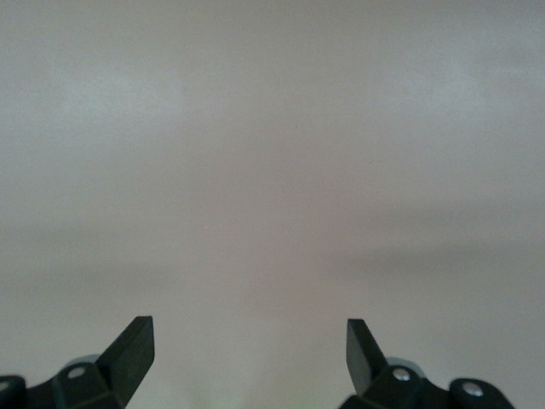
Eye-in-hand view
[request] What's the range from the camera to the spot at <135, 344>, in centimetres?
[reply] roughly 13.0cm
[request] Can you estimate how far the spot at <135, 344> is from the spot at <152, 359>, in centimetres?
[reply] roughly 2.8cm
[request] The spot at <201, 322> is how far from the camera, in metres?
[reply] roughly 0.583m
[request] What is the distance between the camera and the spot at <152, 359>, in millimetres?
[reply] roughly 153mm
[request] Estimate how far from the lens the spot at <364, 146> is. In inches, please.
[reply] roughly 20.4in
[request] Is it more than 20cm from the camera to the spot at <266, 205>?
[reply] yep
